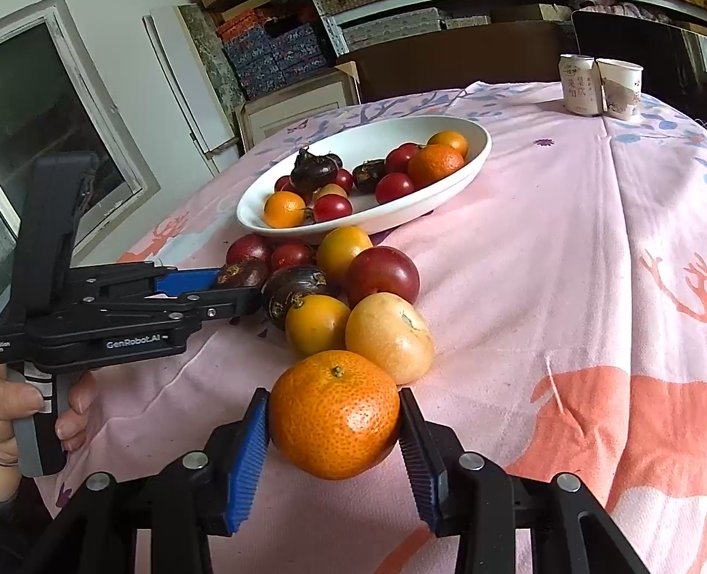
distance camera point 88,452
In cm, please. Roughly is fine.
about 15 centimeters
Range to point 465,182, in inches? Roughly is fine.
about 9 inches
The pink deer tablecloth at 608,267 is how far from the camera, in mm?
about 161 millimeters
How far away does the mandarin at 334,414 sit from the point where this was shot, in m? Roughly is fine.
about 0.10 meters
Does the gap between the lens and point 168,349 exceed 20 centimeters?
nope
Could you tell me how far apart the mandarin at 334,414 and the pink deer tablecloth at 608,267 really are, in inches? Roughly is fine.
about 7 inches
